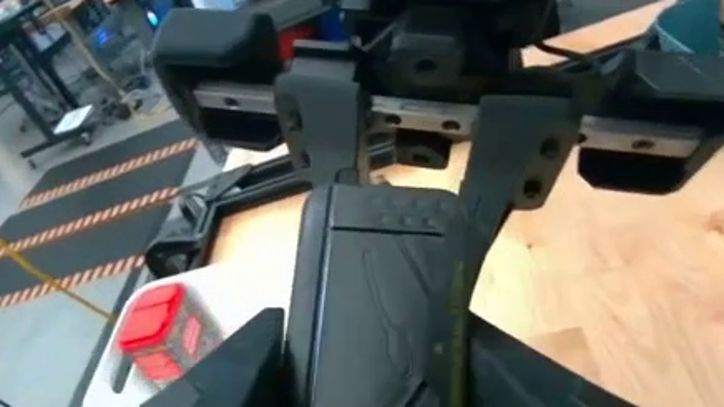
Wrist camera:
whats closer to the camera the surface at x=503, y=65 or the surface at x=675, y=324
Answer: the surface at x=503, y=65
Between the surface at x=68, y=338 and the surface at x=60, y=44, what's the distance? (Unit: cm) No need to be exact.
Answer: ~267 centimetres
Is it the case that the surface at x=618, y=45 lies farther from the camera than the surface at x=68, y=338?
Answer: no
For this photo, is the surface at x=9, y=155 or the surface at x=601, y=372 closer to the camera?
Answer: the surface at x=601, y=372
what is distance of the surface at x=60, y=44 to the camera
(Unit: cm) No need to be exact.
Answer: ~383 centimetres
